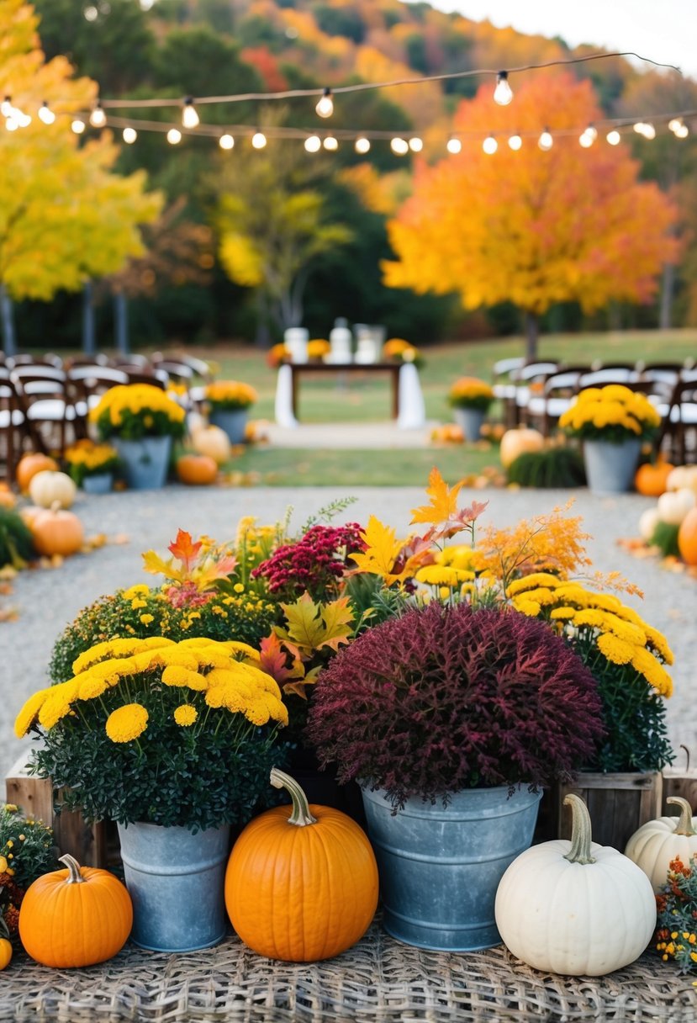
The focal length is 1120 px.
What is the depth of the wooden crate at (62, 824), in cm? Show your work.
Edge pixels: (10, 770), (107, 862)
True span ≈ 34.3 cm
Span in pixels = sqrt((107 - 10)^2 + (862 - 770)^2) = 134 px
Depth = focal length * true span / span in pixels = 1120 * 34.3 / 134 = 286.7 cm
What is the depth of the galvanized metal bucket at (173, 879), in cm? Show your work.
Edge pixels: (173, 826), (173, 953)
True span ≈ 30.1 cm
Span in pixels = 953 - 826 = 127 px
Depth = focal length * true span / span in pixels = 1120 * 30.1 / 127 = 265.4 cm
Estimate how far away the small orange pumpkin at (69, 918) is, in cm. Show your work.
Edge pixels: (18, 917), (133, 917)
True span ≈ 26.1 cm
Span in pixels = 133 - 18 = 115 px
Depth = focal length * true span / span in pixels = 1120 * 26.1 / 115 = 254.2 cm
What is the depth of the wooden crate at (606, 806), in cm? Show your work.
Edge pixels: (558, 812), (661, 812)
True span ≈ 26.7 cm
Span in pixels = 661 - 558 = 103 px
Depth = focal length * true span / span in pixels = 1120 * 26.7 / 103 = 290.3 cm
